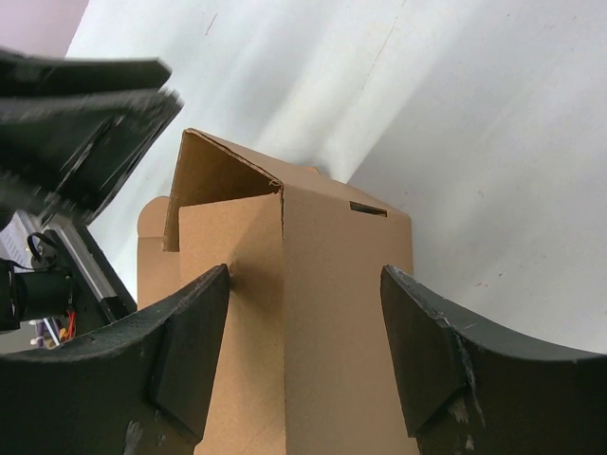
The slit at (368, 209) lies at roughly 22.1 cm from the camera.
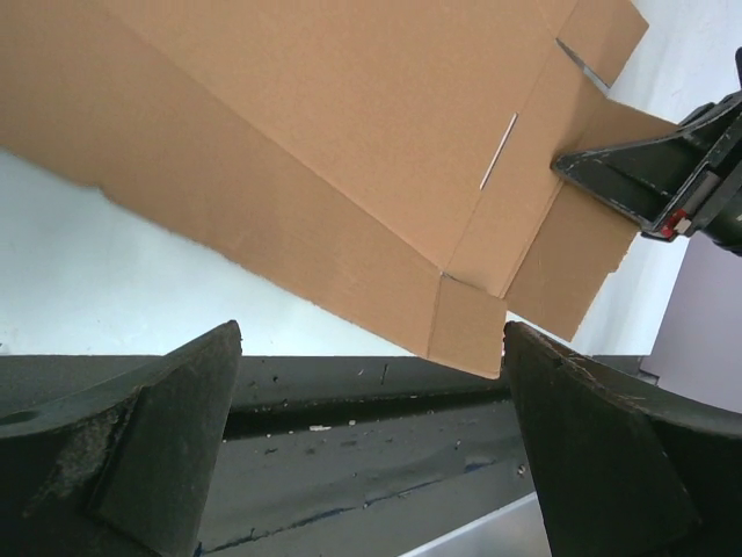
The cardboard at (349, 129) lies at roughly 21.7 cm from the camera.
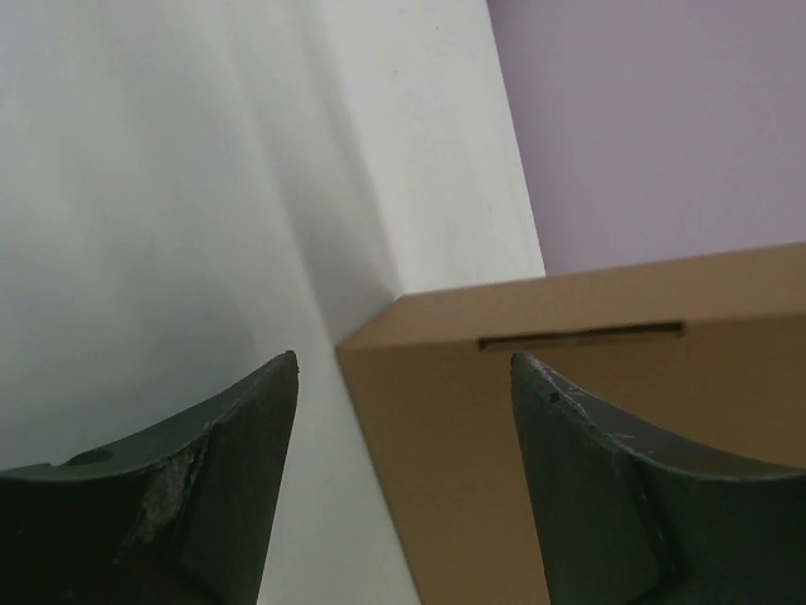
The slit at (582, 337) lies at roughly 14.4 cm from the camera.
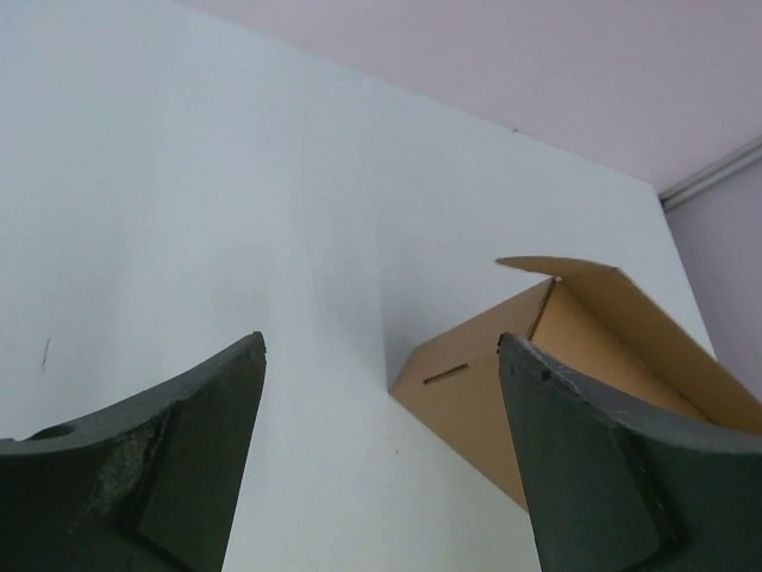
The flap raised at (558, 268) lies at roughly 27.6 cm from the camera.
